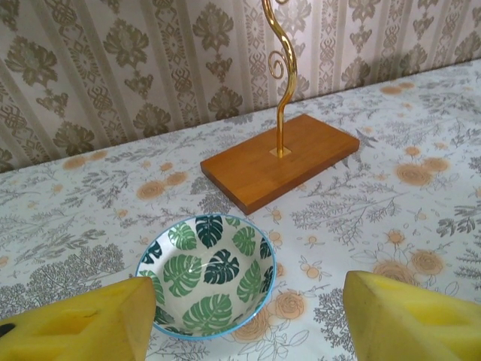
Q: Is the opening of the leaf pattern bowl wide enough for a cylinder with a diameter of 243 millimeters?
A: No.
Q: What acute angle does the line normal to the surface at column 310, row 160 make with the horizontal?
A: Approx. 88°.
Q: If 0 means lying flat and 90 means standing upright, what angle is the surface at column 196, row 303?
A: Approx. 4°.
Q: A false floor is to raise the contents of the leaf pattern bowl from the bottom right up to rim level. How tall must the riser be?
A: Approx. 45 millimeters.
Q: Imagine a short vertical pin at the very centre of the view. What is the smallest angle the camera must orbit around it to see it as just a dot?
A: Approx. 50°.
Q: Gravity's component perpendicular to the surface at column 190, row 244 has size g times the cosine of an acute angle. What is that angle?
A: Approx. 69°.
